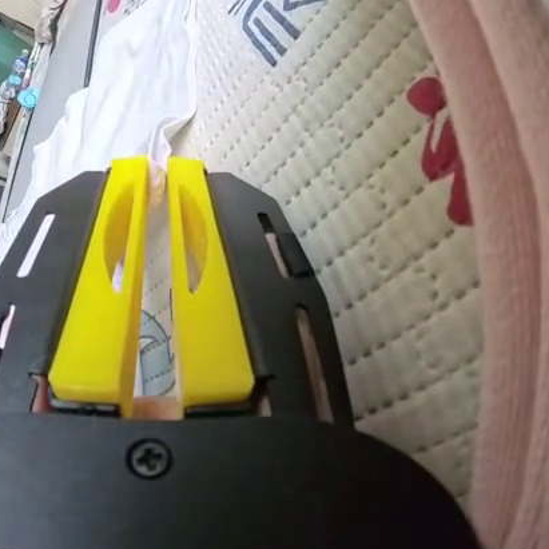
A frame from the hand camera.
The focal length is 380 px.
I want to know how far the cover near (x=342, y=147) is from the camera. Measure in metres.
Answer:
0.149
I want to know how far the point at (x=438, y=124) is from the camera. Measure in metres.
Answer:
0.121
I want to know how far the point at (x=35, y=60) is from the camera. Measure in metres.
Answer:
1.400
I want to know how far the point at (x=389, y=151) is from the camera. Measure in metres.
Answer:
0.135
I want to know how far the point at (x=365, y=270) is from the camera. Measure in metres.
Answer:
0.138
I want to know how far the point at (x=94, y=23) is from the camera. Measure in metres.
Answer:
0.559
